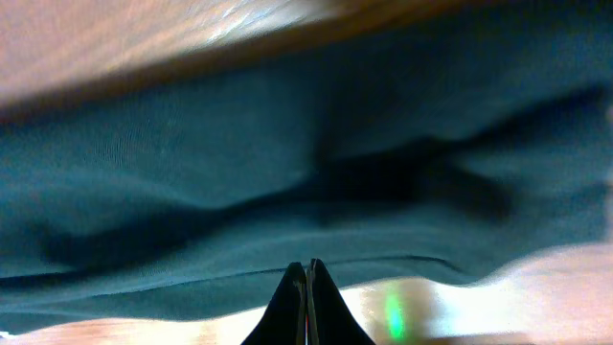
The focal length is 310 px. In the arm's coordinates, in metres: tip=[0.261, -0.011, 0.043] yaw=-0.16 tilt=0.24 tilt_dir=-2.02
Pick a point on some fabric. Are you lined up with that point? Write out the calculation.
Fabric: pixel (395, 153)
Where the gripper would land: (312, 180)
Error right in the image ≈ 0.033 m
Error up in the image ≈ 0.014 m
Image right, in the arm's axes = (cos(yaw), sin(yaw)) = (cos(-0.16), sin(-0.16)) = (0.987, -0.159)
Image up, in the arm's axes = (-sin(yaw), cos(yaw)) = (0.159, 0.987)
Move = error right · image right + error up · image up = 0.033 · (0.987, -0.159) + 0.014 · (0.159, 0.987) = (0.035, 0.009) m
Goal = tip + move = (0.261, -0.011) + (0.035, 0.009) = (0.296, -0.002) m
Distance to move = √(0.035² + 0.009²) = 0.036 m
Lined up (within 0.02 m)? 0.036 ≥ 0.02, so no
